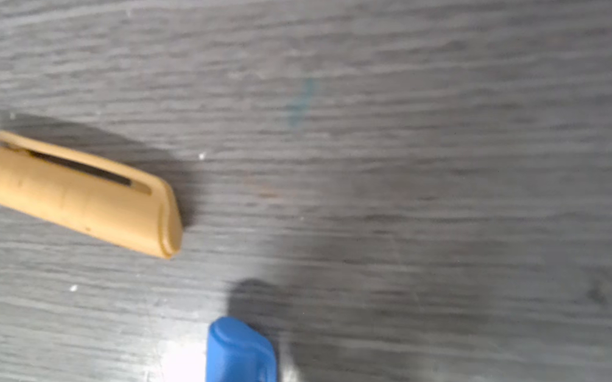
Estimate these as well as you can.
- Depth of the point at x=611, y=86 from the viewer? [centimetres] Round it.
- It's 8 centimetres away.
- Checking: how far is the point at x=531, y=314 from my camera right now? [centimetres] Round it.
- Roughly 9 centimetres from the viewpoint.
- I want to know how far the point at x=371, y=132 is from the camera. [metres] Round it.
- 0.09 metres.
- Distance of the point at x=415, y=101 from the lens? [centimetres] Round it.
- Maybe 8 centimetres.
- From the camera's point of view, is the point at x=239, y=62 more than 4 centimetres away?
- Yes
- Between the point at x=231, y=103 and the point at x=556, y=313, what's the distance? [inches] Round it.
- The distance is about 3 inches.
